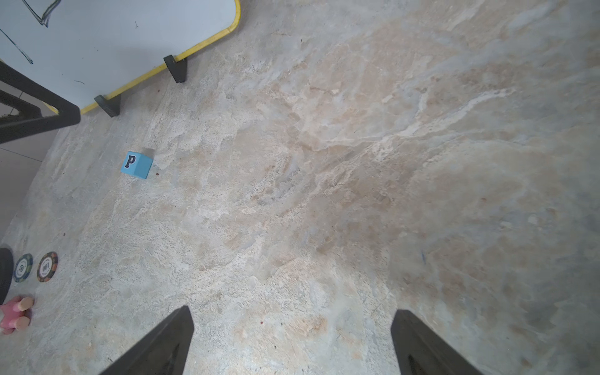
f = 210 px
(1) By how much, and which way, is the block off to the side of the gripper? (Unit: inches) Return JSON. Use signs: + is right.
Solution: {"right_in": -8.3}
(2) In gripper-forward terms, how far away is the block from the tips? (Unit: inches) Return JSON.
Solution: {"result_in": 8.5}
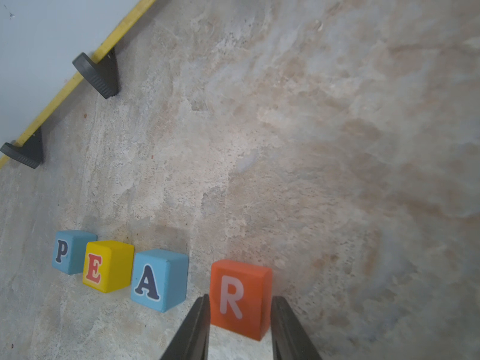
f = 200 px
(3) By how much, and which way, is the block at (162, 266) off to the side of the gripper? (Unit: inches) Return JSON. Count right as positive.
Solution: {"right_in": -1.9}
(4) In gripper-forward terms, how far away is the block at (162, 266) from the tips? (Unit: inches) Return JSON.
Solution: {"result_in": 1.1}
